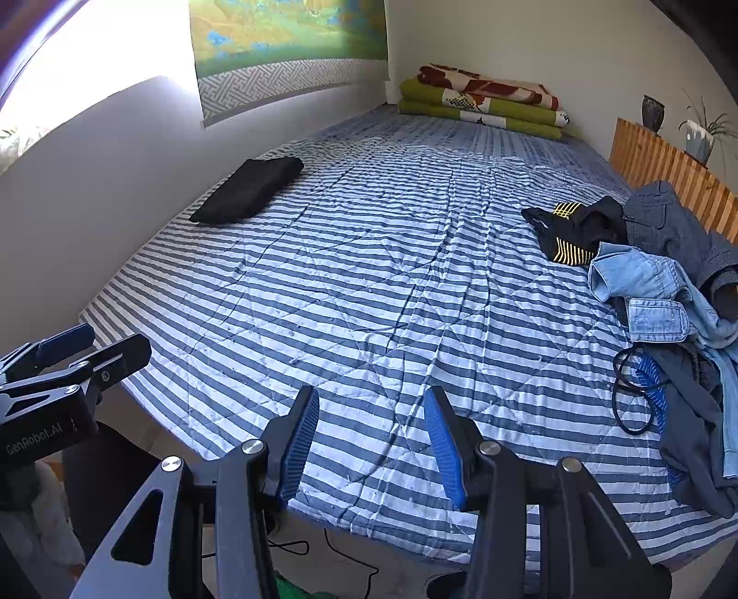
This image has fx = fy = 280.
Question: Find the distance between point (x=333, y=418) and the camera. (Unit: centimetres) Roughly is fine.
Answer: Looks like 25 centimetres.

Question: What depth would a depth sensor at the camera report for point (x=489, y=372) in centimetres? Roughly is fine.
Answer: Close to 27 centimetres.

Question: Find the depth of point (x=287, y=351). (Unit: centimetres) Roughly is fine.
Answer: The camera is 31 centimetres from point (x=287, y=351).

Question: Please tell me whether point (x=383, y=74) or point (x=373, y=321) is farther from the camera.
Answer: Farther: point (x=383, y=74)

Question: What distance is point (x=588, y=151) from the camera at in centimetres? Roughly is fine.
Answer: Roughly 98 centimetres from the viewpoint.

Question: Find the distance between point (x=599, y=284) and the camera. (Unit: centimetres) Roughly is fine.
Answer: Roughly 31 centimetres from the viewpoint.

